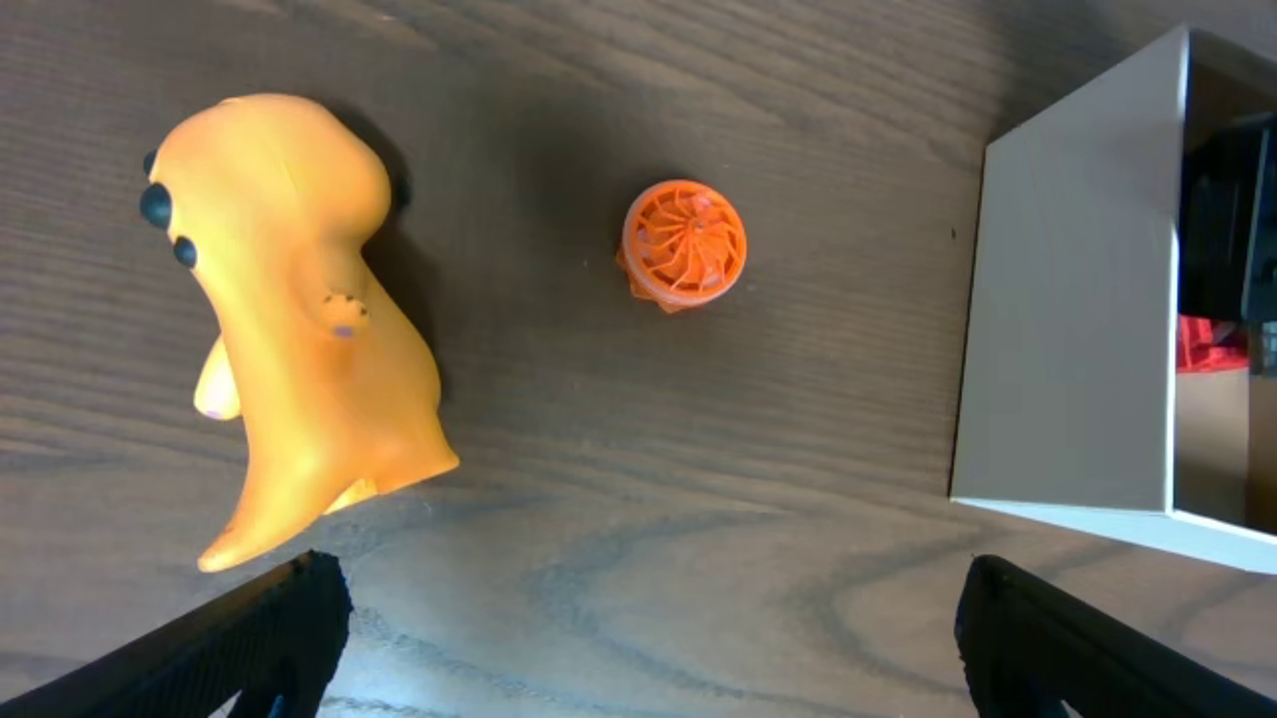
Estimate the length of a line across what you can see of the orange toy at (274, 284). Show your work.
True size ≈ 12.9 cm
Endpoints: (230, 99), (328, 511)
Size in pixels = √((328 − 230)² + (511 − 99)²) = 423 px
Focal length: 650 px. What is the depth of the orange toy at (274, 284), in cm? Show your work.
Distance = focal length × true size ÷ size in pixels = 650 × 12.9 ÷ 423 = 19.8 cm
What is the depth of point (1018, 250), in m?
0.29
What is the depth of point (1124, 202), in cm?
23.5
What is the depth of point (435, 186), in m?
0.27
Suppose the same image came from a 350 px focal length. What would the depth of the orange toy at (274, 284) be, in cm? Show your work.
Distance = focal length × true size ÷ size in pixels = 350 × 12.9 ÷ 423 = 10.7 cm
